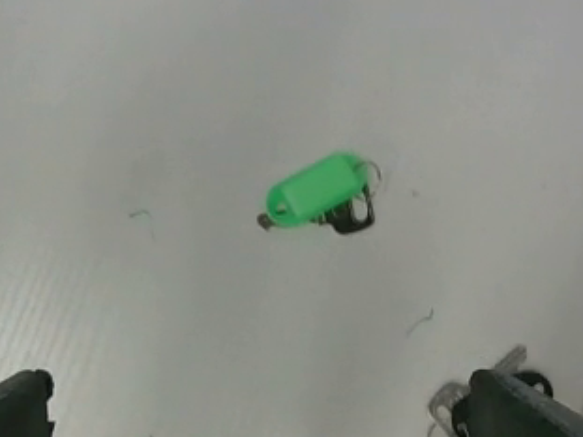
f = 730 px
(1) How far into the scene is the spot at (490,242), counting from the camera? Report lengths in centimeters. No need to be exact.
Solution: 34
(2) Looking from the camera, how much further away is the spot at (370,192) than the spot at (542,406)? Report lengths in centimeters. No need to be exact.
Solution: 22
(3) Give an estimate of the distance between the spot at (8,135) and the spot at (347,139). Report lengths in centimeters. No need to be exact.
Solution: 15
(4) How much is the distance from the spot at (72,180) to the spot at (490,242)? Report lengths in centimeters. No need to be exact.
Solution: 19
(5) Is the spot at (72,180) more distant from the camera than 20 cm? Reply YES or NO.
Solution: YES
